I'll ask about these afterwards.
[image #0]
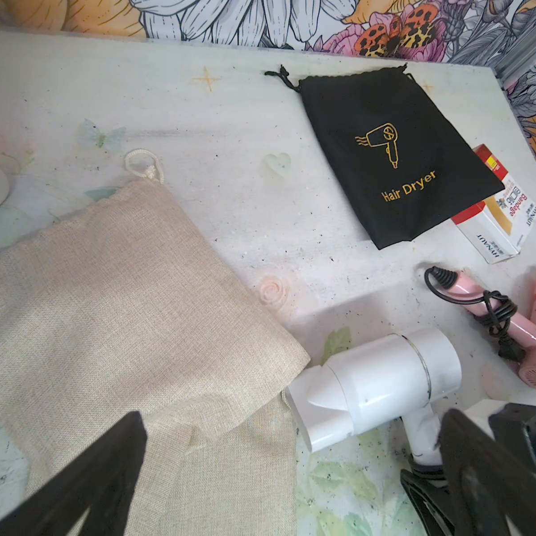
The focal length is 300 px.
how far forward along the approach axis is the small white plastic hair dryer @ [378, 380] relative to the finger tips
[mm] About 142mm.
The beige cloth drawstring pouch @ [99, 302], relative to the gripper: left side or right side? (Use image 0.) Left.
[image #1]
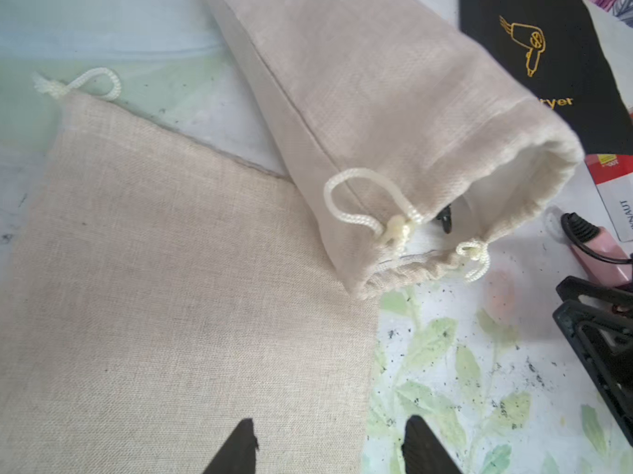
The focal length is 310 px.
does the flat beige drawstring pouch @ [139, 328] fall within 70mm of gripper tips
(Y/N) N.
